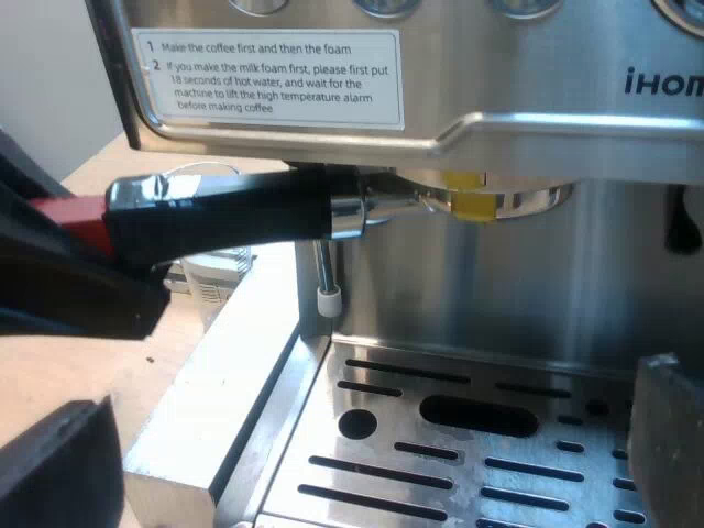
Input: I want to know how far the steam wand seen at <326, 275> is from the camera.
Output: About 13.5 inches
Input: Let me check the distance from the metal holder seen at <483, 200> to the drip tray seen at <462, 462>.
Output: About 5.4 inches
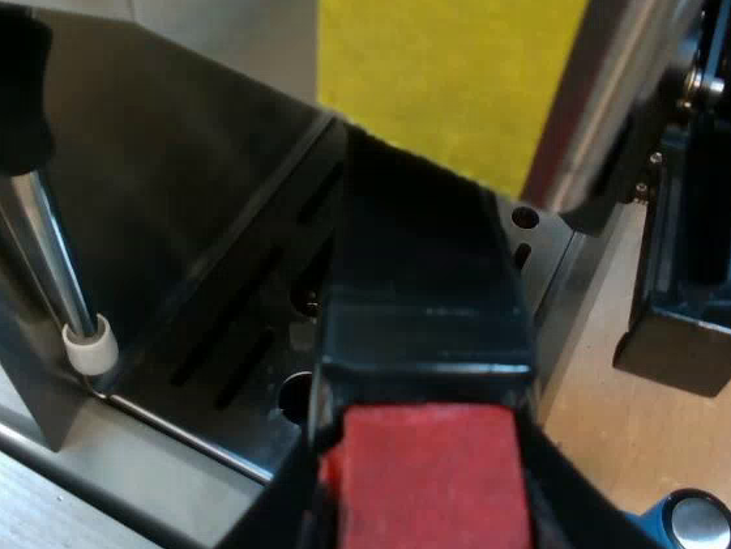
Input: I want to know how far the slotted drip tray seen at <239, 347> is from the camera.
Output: About 10.4 inches
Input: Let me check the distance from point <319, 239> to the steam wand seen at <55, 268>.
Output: About 4.6 inches
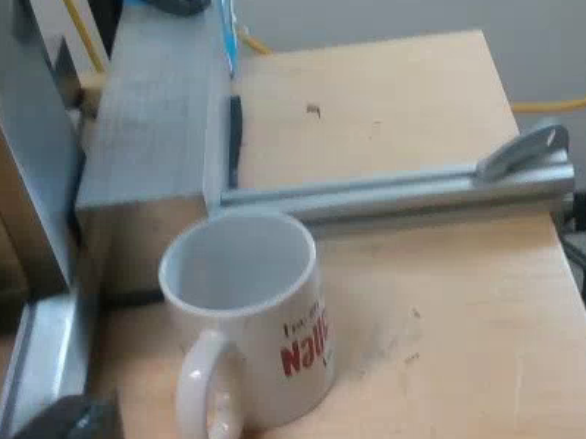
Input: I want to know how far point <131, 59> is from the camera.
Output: About 26.6 inches
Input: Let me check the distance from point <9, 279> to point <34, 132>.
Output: About 3.3 inches
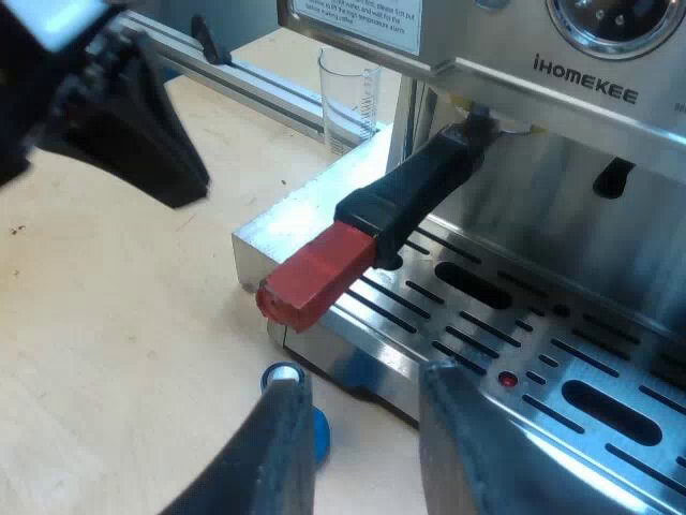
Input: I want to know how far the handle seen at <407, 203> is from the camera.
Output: About 10.5 inches
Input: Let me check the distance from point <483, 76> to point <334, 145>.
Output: About 12.4 inches
